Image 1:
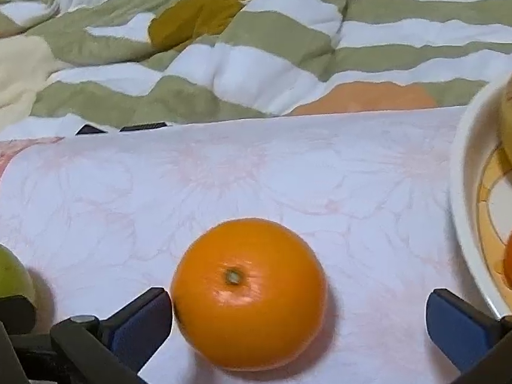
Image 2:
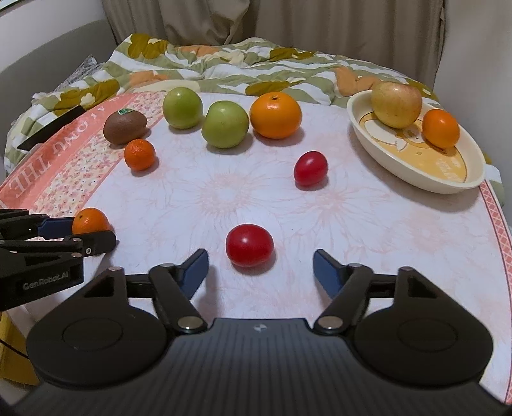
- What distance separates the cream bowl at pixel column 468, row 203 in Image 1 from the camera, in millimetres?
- 184 mm
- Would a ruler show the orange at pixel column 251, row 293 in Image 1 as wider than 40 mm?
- Yes
